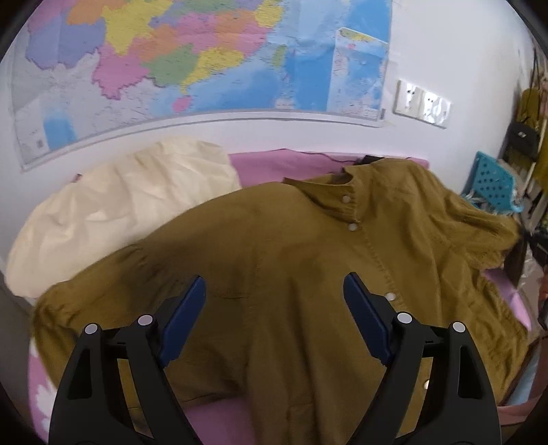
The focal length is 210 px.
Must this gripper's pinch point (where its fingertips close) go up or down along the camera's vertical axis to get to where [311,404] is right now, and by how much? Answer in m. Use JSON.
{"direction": "down", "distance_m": 0.131}

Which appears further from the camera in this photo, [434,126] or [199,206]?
[434,126]

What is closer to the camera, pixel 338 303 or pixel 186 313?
pixel 186 313

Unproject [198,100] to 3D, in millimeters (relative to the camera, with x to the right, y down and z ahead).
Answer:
(-124, -208, 296)

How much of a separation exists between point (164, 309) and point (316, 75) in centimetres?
41.0

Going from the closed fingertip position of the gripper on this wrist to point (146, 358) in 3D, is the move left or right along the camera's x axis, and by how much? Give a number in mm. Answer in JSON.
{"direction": "left", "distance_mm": 40}

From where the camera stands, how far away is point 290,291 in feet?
0.764

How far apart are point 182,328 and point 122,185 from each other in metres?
0.242

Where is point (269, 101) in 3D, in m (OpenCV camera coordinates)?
(-0.006, -0.220, 0.333)

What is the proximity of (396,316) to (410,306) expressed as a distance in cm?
23.2

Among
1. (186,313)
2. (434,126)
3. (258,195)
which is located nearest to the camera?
(186,313)

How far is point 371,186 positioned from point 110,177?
43.9 cm

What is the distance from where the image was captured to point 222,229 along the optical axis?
0.808 ft

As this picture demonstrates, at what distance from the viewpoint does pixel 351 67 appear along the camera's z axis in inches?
12.18

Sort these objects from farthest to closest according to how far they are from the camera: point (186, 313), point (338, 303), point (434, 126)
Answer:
point (434, 126), point (338, 303), point (186, 313)

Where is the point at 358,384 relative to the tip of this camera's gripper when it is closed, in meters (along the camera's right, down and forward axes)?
(0.082, 0.118, 0.015)

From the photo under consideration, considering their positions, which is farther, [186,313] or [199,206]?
[199,206]

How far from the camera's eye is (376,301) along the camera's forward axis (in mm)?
80

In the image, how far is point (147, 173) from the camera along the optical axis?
241 millimetres

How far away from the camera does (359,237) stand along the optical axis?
1.036 feet

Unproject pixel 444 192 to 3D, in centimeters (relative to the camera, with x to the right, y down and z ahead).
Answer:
(35.6, -6.6, 32.8)

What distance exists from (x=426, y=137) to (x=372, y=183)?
1.111ft

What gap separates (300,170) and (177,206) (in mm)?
252

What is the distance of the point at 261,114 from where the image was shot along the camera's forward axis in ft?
1.137

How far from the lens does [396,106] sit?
385 mm

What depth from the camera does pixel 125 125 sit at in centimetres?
28.0

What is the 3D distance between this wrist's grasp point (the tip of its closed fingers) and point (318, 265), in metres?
0.147
